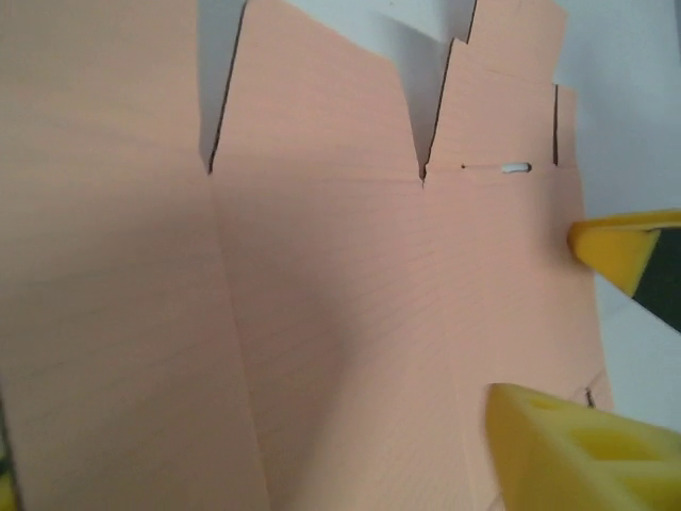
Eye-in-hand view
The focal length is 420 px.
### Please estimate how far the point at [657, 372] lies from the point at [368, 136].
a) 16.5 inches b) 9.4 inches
a) 16.5 inches

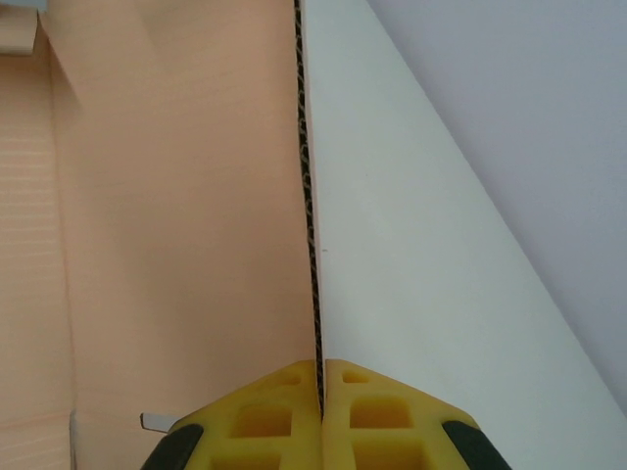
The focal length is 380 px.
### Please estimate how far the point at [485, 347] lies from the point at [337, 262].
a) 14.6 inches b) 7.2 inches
b) 7.2 inches

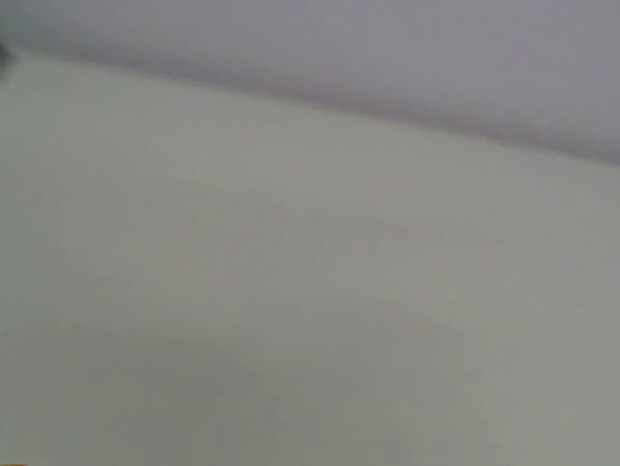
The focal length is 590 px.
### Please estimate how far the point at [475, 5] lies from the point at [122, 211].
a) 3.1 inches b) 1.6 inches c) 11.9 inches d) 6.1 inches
c) 11.9 inches

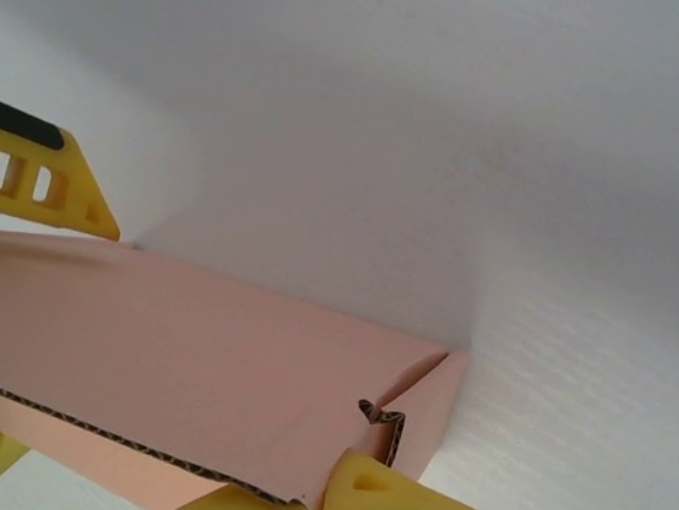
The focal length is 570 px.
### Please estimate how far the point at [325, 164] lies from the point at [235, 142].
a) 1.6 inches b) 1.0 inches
a) 1.6 inches

